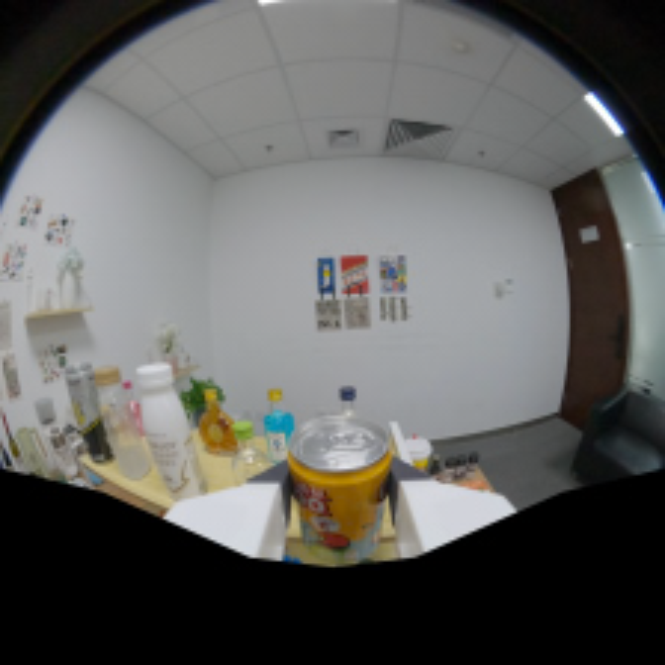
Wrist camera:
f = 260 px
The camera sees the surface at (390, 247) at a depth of 190.6 cm.
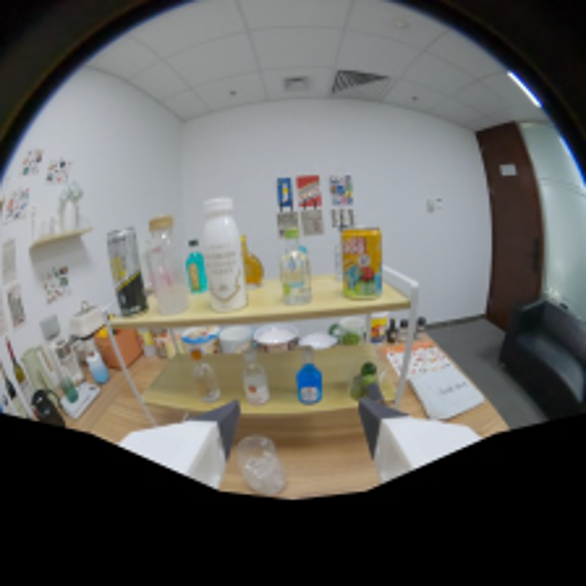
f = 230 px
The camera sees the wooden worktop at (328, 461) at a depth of 36.1 cm.
